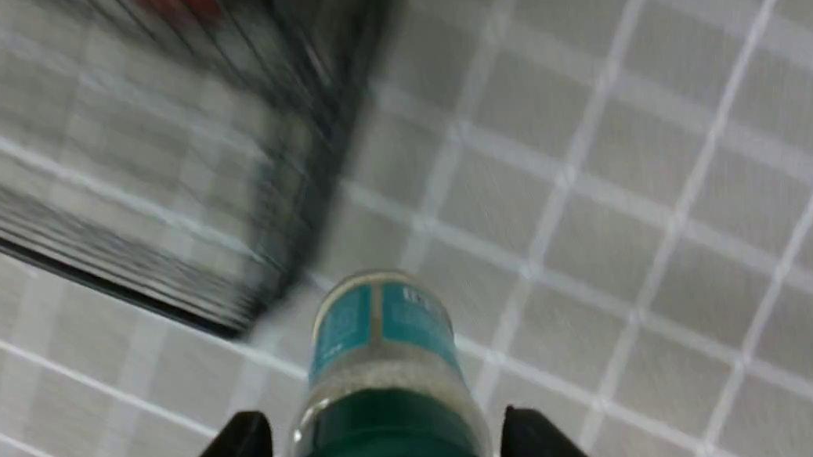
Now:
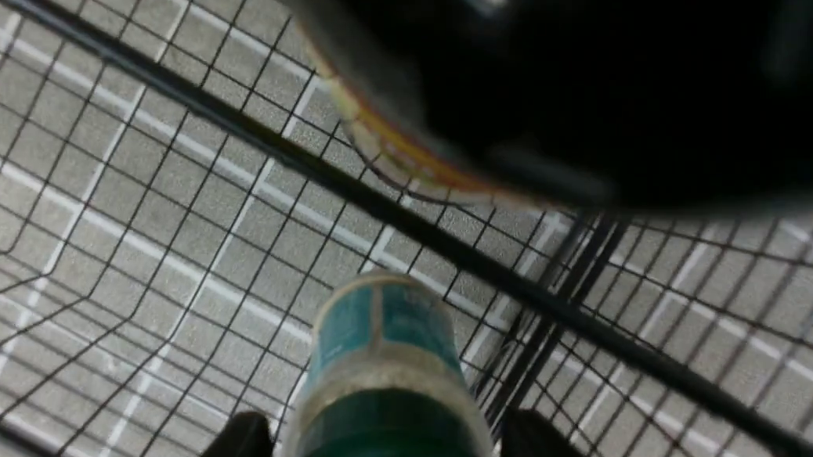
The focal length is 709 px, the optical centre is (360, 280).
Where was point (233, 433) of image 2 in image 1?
on the gripper
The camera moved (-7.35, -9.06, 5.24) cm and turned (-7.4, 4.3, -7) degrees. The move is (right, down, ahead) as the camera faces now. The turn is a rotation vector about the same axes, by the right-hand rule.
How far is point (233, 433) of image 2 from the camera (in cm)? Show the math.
Match in image 1: it moves with the camera, so can't triangulate
Depth ≈ 10.7 cm
